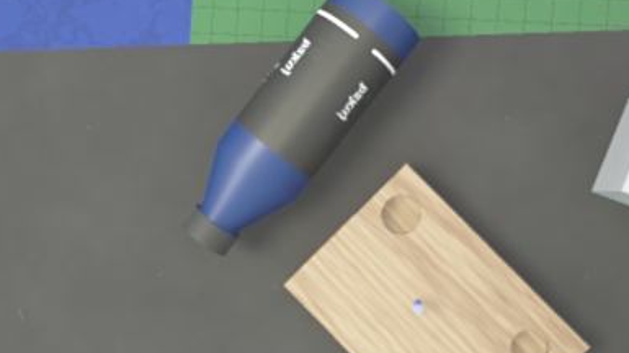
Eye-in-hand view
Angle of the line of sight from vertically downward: 7°
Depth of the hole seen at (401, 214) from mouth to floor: 0.9 centimeters
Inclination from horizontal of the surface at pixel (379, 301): 0°
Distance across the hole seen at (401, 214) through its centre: 2.2 centimeters
